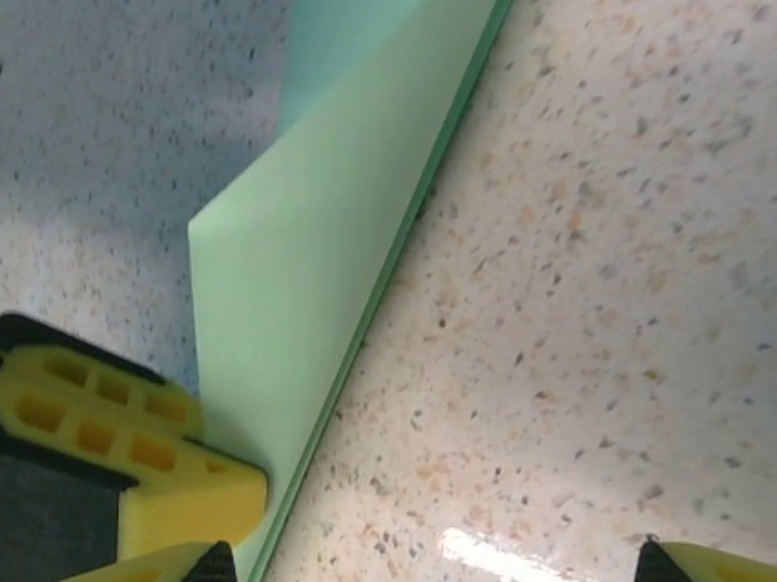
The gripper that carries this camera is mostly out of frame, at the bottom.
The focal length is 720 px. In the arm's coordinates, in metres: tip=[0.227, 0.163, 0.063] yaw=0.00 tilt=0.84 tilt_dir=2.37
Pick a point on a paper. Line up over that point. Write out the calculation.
Paper: at (358, 216)
Going straight down, the gripper lands at: (617, 512)
Error right in the image ≈ -0.041 m
Error up in the image ≈ 0.059 m
Image right, in the arm's axes = (cos(yaw), sin(yaw)) = (cos(0.00), sin(0.00)) = (1.000, 0.000)
Image up, in the arm's axes = (-sin(yaw), cos(yaw)) = (0.000, 1.000)
Move = error right × image right + error up × image up = -0.041 × (1.000, 0.000) + 0.059 × (0.000, 1.000) = (-0.041, 0.059) m
New position = tip + move = (0.227, 0.163) + (-0.041, 0.059) = (0.186, 0.222) m
Distance to move = √((-0.041)² + 0.059²) = 0.072 m
Lined up to begin with (within 0.02 m)? 0.072 ≥ 0.02, so no
